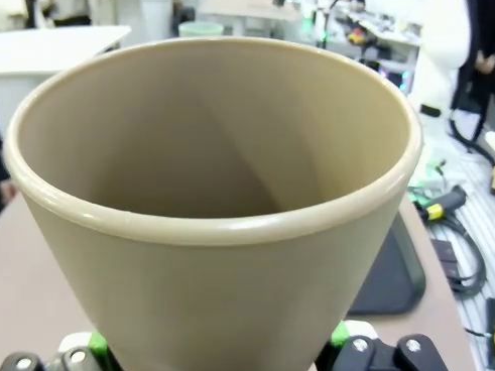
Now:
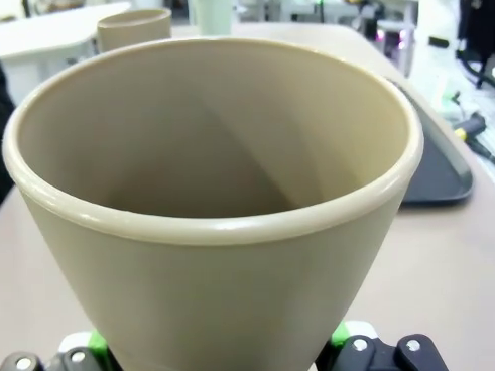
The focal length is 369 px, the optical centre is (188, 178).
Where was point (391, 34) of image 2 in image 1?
[393, 75]
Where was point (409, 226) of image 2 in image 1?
hidden
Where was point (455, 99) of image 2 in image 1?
[439, 168]
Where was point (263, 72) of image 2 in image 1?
moved
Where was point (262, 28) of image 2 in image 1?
hidden
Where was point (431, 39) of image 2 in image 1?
[423, 107]
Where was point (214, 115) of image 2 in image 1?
moved
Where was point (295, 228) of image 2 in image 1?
on the gripper
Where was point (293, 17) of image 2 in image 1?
hidden
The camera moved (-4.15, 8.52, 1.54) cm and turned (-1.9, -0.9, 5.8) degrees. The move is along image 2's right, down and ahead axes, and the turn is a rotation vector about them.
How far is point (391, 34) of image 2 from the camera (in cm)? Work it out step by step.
In image 1: (393, 75)
Lens distortion: too large to triangulate
Depth ≈ 258.9 cm
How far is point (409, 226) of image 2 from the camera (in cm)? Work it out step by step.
In image 1: hidden, so can't triangulate
Depth ≈ 31.2 cm
